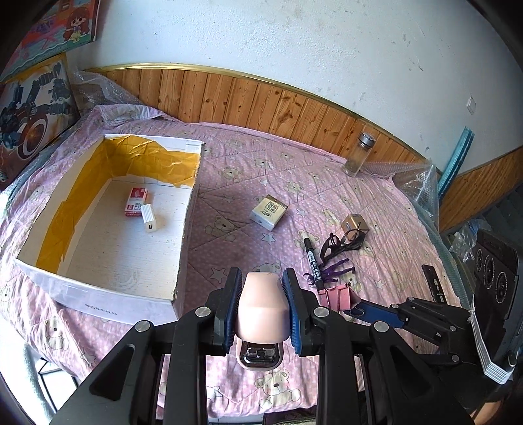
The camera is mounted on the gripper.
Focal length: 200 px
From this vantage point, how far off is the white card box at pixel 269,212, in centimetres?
Approximately 41.1 cm.
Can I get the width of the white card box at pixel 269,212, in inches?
Approximately 2.2 in.
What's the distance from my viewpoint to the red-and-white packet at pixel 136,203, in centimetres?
Approximately 33.6 cm.
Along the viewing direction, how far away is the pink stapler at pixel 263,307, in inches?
Approximately 3.1 in.
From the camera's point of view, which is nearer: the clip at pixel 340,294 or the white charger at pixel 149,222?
The clip.
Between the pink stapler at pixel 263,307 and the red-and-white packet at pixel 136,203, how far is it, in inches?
Approximately 14.3 in.
